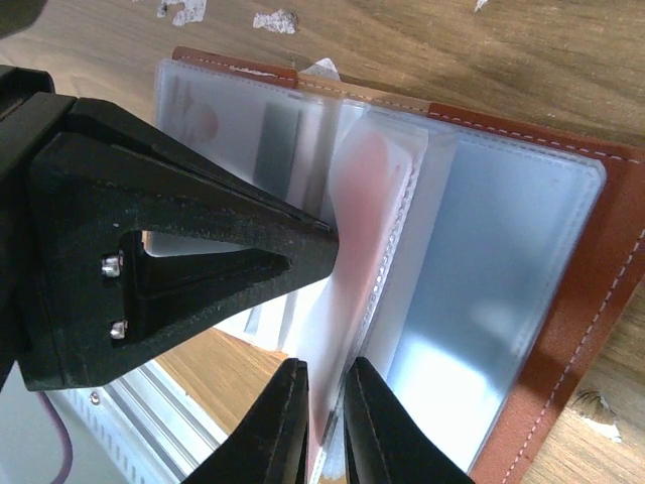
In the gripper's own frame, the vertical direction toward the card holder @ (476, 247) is up.
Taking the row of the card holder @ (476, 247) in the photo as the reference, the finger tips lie below it.
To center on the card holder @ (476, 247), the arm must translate right.
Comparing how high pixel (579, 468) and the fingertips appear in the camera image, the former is lower.
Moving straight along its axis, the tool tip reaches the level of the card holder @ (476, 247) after 18 mm.
